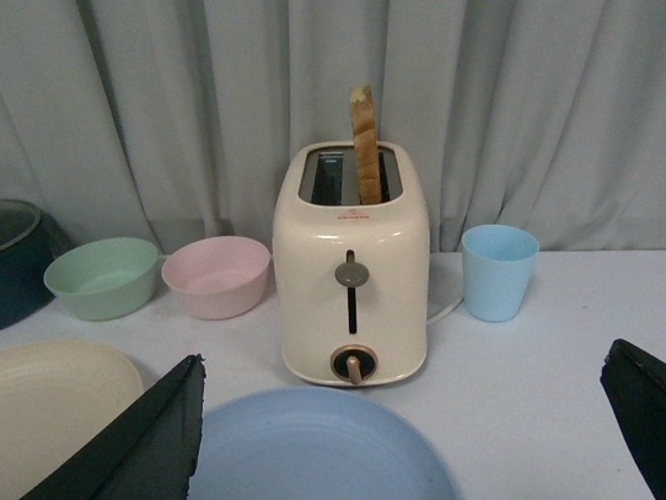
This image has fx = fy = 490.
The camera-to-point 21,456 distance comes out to 38 cm.
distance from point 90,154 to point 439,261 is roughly 42 cm
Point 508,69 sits 48 cm from the camera.
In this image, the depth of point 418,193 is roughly 41 cm.
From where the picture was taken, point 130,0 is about 46 cm away.
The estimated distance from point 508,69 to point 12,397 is 55 cm.
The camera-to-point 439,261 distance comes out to 60 cm.
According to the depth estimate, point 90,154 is 54 cm from the camera.
